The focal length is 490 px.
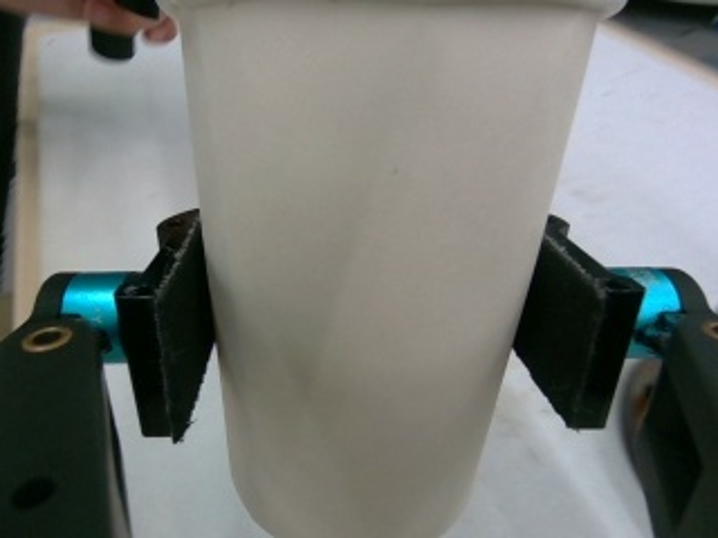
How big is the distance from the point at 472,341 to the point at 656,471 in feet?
0.101

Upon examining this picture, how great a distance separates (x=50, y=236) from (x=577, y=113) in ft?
1.186

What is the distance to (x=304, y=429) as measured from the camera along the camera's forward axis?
0.081 meters

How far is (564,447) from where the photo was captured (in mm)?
189

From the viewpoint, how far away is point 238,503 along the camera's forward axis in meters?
0.163

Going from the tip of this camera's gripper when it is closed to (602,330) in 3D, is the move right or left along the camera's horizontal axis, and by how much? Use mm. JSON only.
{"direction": "right", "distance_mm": 36}

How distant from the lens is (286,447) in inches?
3.35

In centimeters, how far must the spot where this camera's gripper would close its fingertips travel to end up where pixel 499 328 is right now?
4.0

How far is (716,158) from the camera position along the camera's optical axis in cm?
34.1

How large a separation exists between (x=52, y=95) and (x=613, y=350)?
40.4cm

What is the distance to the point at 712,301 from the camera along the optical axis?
247 millimetres

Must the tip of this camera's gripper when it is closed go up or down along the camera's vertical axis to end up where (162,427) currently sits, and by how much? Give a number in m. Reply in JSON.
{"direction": "down", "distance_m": 0.019}

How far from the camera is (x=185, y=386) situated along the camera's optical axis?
0.265 ft

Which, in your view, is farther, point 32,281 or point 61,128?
point 61,128

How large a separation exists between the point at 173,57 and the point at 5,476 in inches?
16.66

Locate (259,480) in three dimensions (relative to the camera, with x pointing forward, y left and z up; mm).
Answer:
(93, 20, -41)

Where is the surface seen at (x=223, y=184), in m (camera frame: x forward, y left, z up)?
(0.069, 0.020, 0.012)

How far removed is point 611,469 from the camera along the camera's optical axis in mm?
184

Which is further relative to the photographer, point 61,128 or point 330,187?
point 61,128

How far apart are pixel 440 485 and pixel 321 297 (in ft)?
0.161

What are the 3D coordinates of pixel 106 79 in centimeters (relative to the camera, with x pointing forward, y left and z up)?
(36.4, 19.8, 14.9)

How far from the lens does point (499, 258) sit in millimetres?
73

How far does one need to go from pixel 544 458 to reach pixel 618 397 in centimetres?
4.6

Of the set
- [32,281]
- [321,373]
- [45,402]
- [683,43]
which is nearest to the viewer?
[45,402]

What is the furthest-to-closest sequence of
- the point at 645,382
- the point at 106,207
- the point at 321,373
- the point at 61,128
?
the point at 61,128, the point at 106,207, the point at 645,382, the point at 321,373

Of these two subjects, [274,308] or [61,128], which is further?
[61,128]

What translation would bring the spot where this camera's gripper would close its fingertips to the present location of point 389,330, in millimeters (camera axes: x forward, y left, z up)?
(-42, -5, -2)
